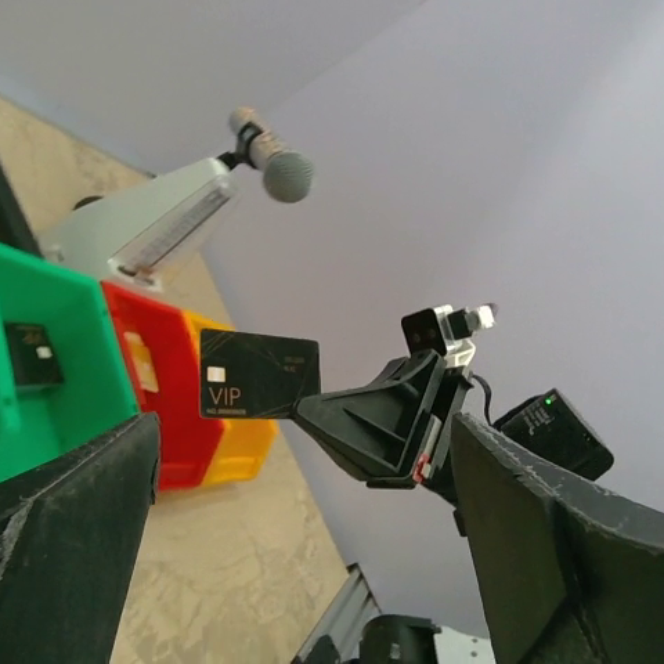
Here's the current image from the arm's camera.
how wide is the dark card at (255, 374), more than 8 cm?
No
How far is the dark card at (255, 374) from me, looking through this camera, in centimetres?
33 cm
